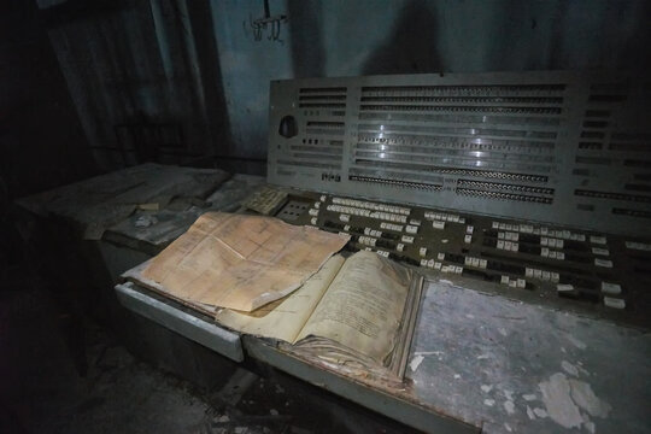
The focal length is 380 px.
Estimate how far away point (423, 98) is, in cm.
95.0
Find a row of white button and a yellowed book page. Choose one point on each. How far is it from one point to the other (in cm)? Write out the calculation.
Row of white button: at (539, 230), depth ~ 82.2 cm
Yellowed book page: at (241, 261), depth ~ 83.9 cm
Offset across the image ~ 65.8 cm
Depth offset = 83.9 - 82.2 = 1.7 cm
Distance = sqrt(offset across the image**2 + depth offset**2) = sqrt(65.8**2 + 1.7**2) = 65.8 cm
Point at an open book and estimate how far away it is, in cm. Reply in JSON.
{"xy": [344, 316], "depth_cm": 64.0}
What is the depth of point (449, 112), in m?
0.921
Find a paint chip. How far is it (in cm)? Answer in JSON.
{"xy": [559, 402], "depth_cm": 54.5}
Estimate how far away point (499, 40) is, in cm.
112.4
